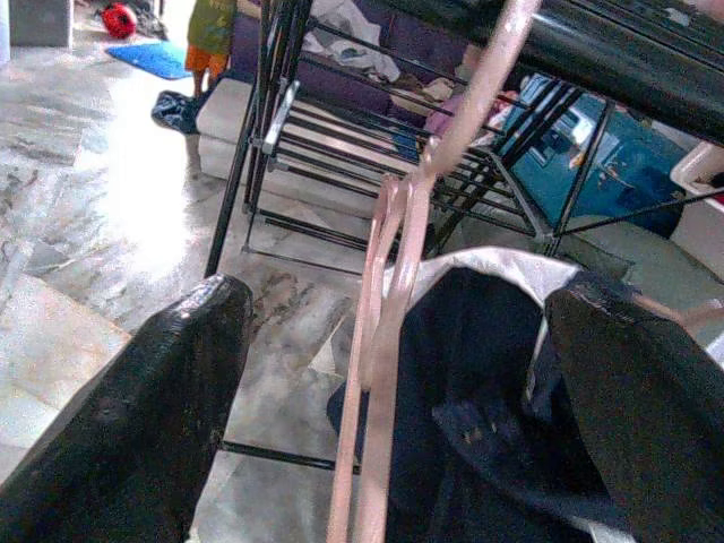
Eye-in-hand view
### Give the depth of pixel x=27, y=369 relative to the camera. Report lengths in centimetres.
83.7cm, roughly.

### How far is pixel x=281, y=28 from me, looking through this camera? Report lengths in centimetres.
68.8cm, roughly.

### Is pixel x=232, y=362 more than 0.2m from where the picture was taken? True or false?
false

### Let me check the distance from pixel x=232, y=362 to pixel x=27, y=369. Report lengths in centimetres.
Around 97.1cm.

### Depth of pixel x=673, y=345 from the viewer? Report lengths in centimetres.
I'd estimate 6.9cm.

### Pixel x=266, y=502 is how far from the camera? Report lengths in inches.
It's roughly 31.5in from the lens.

